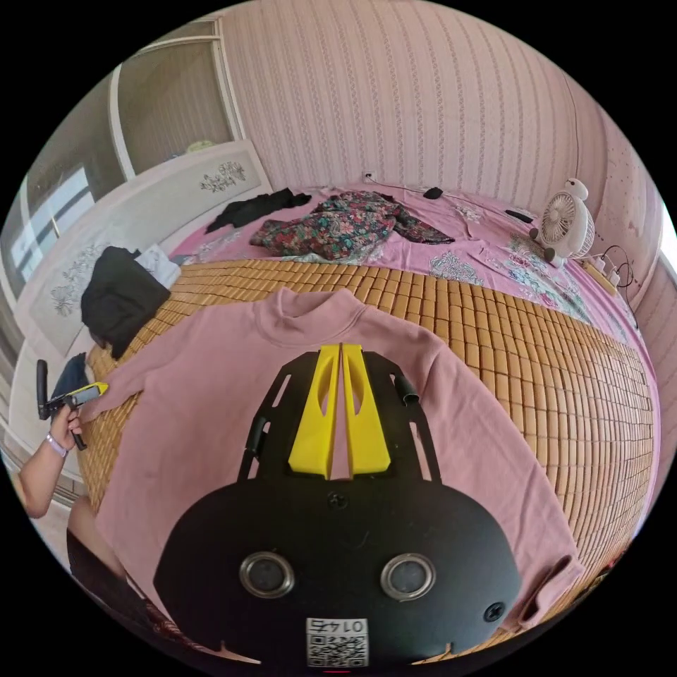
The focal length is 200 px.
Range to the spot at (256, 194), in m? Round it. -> Depth: 1.24 metres.
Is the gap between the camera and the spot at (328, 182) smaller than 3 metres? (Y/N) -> Y
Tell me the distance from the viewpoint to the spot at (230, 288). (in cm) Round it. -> About 48 centimetres.
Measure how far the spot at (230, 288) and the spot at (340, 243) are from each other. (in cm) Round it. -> That's roughly 32 centimetres.
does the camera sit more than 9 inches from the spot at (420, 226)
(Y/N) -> Y
